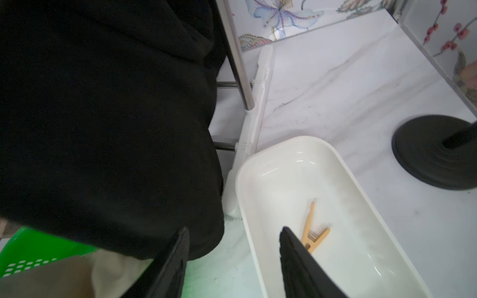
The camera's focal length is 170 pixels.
Would you say the white tray @ x=298, y=173 is left or right of the gripper?
Going by the photo, right.

how far do I still have to push forward to be even with the white tray @ x=298, y=173
Close to 0.191 m.

